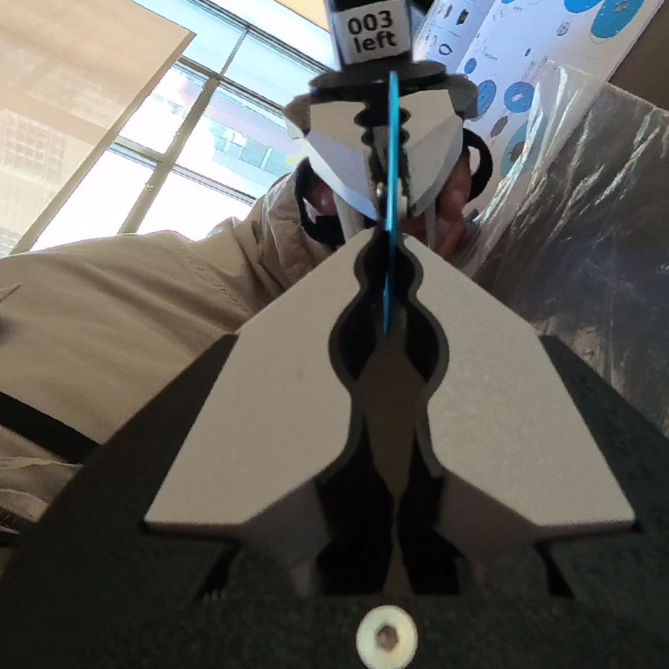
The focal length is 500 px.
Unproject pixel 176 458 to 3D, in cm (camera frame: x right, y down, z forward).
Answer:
(-2.2, 1.7, 7.7)

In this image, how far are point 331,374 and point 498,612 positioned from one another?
45mm

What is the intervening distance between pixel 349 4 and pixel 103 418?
271mm

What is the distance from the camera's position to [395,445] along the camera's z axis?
29.9 centimetres

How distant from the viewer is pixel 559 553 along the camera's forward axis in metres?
0.060

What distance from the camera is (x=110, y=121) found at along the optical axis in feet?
8.398

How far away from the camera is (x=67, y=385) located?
331mm

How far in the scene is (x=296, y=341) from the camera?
96mm

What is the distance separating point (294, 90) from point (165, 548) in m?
4.467

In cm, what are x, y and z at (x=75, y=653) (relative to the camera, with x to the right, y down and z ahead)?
(-2.6, 3.2, 5.9)

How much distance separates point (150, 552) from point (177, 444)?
0.016m

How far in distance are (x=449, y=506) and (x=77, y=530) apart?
1.88 inches

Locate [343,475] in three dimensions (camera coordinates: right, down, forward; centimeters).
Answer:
(0.2, 1.9, 7.3)

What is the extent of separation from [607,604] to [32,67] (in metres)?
3.156

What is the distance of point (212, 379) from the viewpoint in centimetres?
9.0

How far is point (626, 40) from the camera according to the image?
212mm

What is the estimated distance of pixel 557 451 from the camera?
0.071 m

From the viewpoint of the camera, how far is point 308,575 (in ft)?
0.834
